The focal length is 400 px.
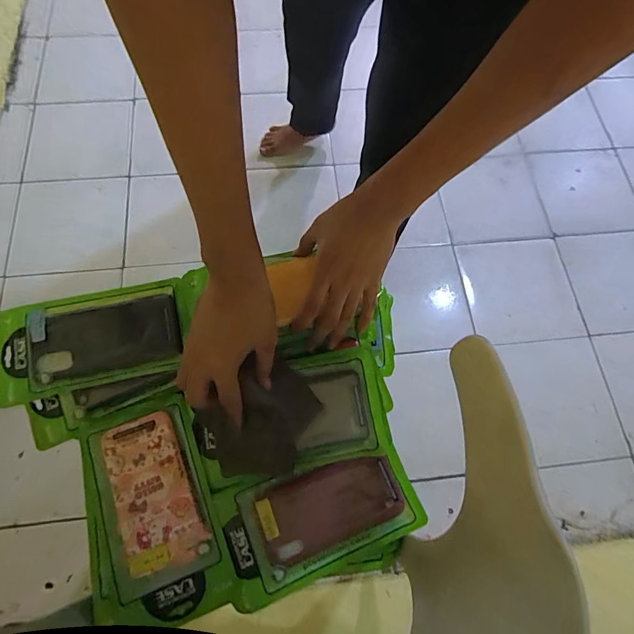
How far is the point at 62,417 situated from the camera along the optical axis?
0.448m

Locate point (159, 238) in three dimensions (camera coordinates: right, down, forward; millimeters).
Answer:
(-428, -213, 1099)

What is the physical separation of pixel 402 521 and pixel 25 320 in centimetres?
46.7

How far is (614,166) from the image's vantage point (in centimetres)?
123.1

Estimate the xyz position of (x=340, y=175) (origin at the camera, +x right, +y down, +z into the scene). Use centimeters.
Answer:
(6.8, -41.2, 117.6)

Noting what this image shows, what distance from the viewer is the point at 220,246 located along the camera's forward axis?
13.36 inches

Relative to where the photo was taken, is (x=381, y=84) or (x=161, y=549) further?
(x=381, y=84)

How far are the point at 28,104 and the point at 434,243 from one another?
126.7 centimetres

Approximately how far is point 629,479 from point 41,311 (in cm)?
121.0

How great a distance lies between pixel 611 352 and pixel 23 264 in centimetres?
154.4

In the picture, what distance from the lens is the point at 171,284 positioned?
488mm

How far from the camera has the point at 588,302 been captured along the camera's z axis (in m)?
1.077

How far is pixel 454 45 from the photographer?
18.88 inches

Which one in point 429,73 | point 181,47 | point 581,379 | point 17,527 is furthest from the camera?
point 581,379

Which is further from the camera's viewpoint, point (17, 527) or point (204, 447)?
point (17, 527)

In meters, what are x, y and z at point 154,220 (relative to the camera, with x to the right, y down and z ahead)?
(-0.449, -0.266, 1.115)

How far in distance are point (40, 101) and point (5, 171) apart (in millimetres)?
260

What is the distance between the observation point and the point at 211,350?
355mm

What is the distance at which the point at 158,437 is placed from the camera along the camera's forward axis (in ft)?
1.407

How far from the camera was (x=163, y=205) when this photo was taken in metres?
1.128

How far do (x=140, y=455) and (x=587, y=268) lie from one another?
3.889 ft

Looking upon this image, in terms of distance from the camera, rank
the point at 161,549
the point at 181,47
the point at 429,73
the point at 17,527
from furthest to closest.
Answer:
the point at 17,527 > the point at 429,73 > the point at 161,549 > the point at 181,47

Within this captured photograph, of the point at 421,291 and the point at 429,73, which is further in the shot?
the point at 421,291
